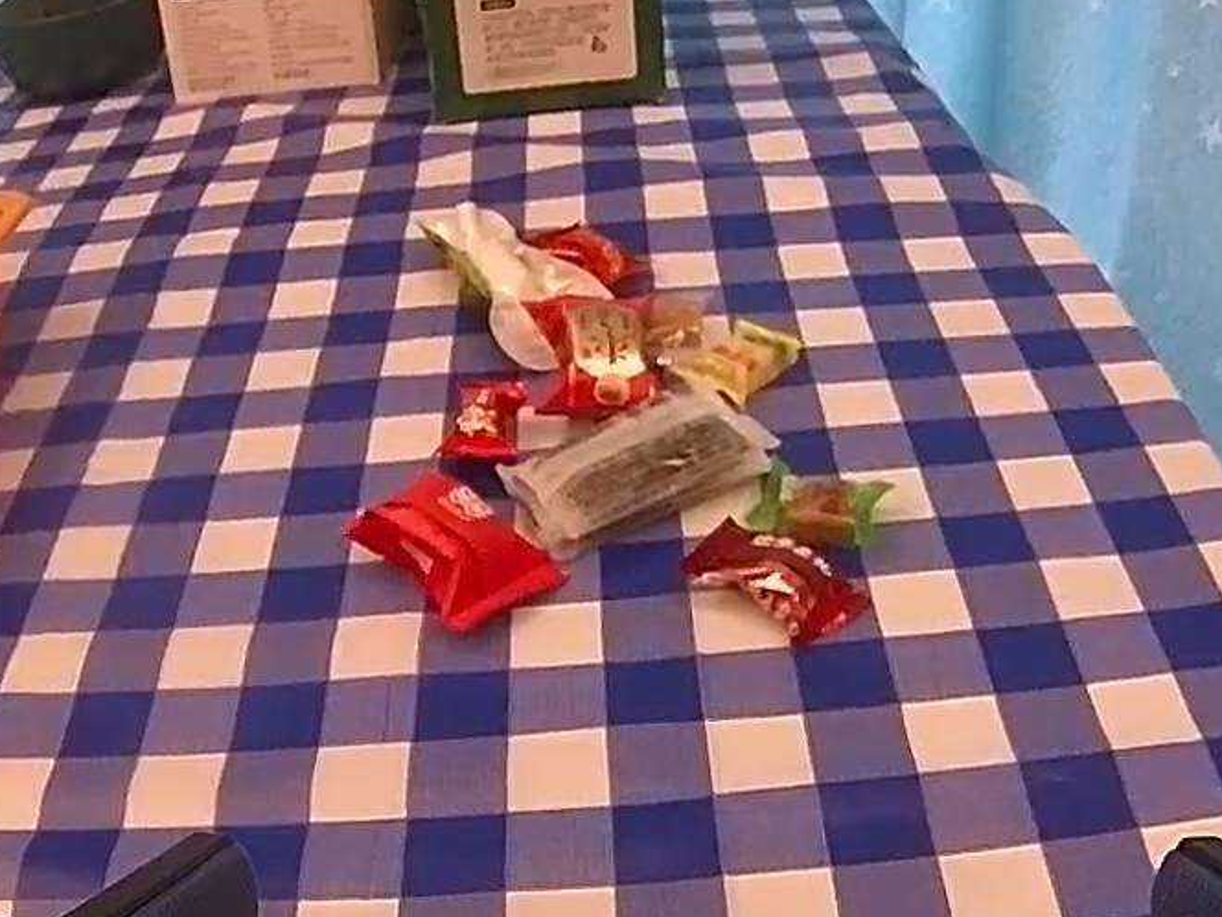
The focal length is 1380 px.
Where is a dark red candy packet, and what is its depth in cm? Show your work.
Location: (437, 527)
Edge pixels: (391, 495), (515, 605)
Size in the image = sqrt((515 - 391)^2 + (605 - 495)^2) = 166 px
Real size: about 5.3 cm
Distance from the camera = focal length * real size / size in the image = 1380 * 5.3 / 166 = 44.1 cm
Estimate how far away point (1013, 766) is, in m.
0.37
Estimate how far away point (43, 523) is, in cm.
46.2
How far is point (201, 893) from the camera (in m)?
0.11
